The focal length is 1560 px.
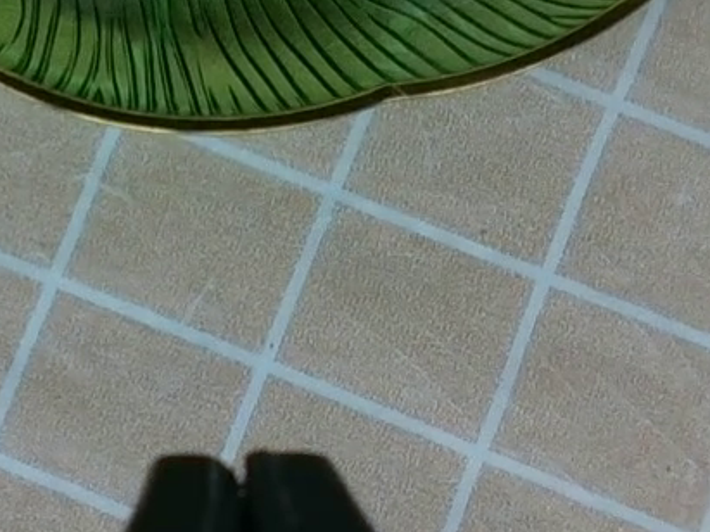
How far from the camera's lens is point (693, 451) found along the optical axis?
34.2cm

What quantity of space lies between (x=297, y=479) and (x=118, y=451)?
227 millimetres

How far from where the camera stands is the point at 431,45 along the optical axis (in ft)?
1.033

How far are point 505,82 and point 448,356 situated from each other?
0.197 feet

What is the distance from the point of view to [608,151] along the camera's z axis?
1.122ft

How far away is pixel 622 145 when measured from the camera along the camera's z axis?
1.123 ft

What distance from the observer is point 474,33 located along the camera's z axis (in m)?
0.315

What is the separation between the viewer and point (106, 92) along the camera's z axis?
304 millimetres

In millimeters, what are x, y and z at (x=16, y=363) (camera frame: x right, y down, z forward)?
(-72, 21, 330)

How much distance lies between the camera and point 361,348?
0.337 metres

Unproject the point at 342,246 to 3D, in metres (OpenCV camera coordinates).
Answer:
(-0.003, -0.004, 0.337)

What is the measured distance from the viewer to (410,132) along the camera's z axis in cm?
33.8

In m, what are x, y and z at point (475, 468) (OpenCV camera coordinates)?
(0.025, 0.043, 0.339)

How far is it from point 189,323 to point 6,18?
7.6cm

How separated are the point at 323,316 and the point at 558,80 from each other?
7.2 cm

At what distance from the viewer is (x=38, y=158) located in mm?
331
